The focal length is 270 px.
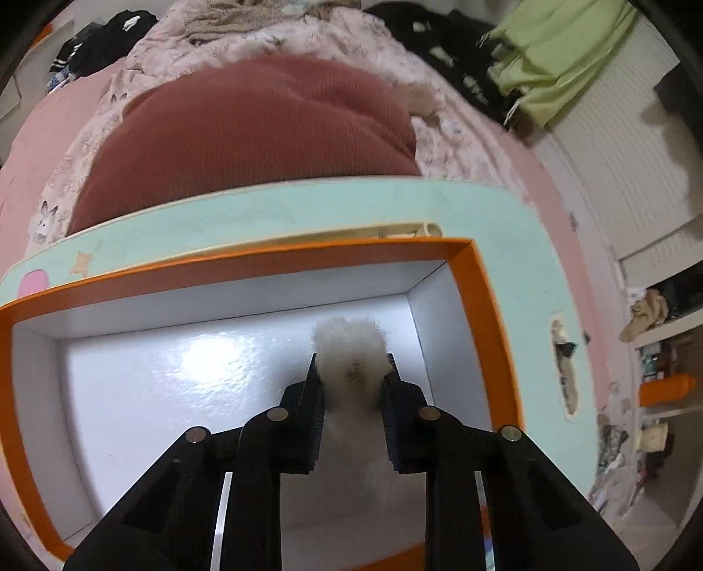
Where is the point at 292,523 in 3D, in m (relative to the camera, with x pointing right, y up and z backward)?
(-0.029, -0.117, -0.099)

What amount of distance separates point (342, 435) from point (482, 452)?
0.250ft

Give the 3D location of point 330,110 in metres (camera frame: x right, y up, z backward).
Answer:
(-0.014, 0.136, -0.166)

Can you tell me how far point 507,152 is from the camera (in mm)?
615

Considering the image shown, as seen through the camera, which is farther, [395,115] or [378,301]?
[395,115]

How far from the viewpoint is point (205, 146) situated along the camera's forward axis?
13.7cm

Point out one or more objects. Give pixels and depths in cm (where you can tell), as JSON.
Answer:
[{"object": "orange box", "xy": [483, 299]}, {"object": "white fluffy pompom", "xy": [349, 352]}, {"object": "maroon cushion", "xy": [255, 123], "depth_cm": 14.5}]

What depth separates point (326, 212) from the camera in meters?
0.160

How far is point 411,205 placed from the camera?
18.1 cm

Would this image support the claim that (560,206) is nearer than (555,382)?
No

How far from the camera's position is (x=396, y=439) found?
70mm

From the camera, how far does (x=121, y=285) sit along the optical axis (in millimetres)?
67

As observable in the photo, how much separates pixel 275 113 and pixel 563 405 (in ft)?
1.055

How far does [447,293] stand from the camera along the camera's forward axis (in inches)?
4.76

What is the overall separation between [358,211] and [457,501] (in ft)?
0.521

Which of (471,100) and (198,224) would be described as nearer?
(198,224)

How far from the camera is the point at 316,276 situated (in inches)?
4.09

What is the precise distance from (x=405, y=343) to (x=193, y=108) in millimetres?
211
